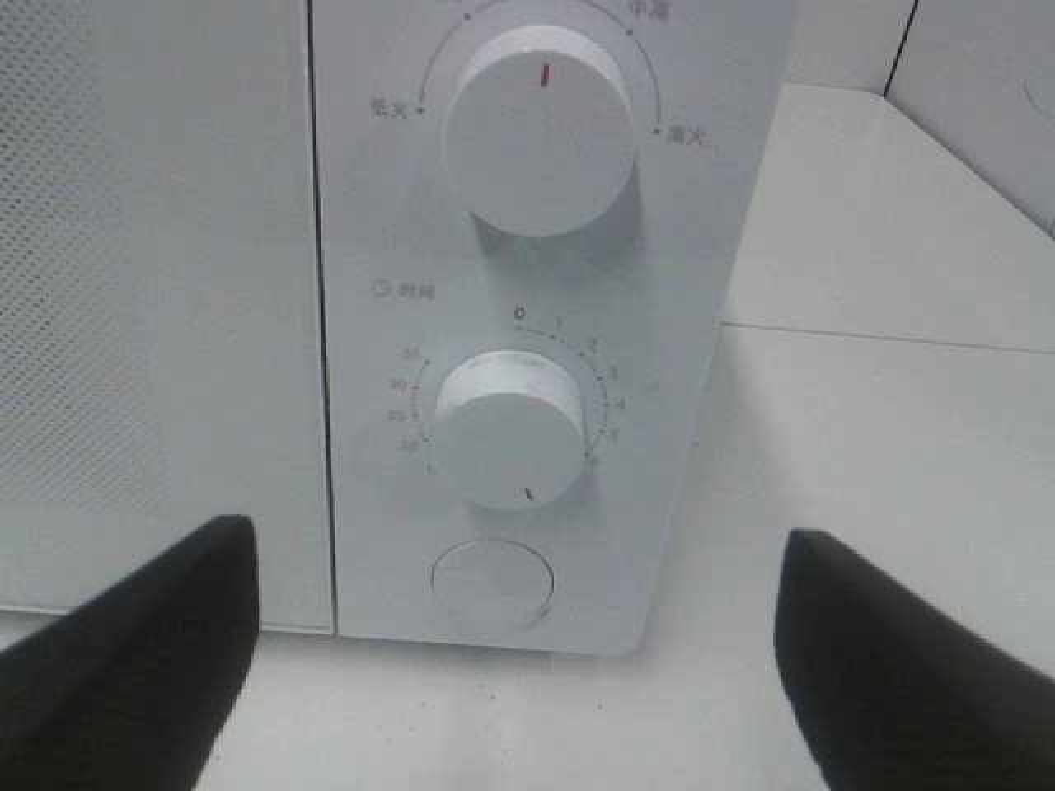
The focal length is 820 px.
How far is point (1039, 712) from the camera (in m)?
0.077
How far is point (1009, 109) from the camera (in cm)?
71.4
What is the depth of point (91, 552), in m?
0.236
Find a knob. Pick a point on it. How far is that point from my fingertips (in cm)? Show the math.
Where the fingertips would meet: pixel (529, 580), depth ≈ 12.0 cm
Knob: pixel (539, 139), depth ≈ 15.4 cm
Forward = object depth - fingertip depth = 15.4 - 12.0 = 3.4 cm
Right of the fingertips ≈ 0.2 cm
Down from the fingertips ≈ -7.4 cm
Straight-line distance = √(forward² + right² + down²) = √(3.4² + 0.2² + (-7.4)²) = 8.1 cm
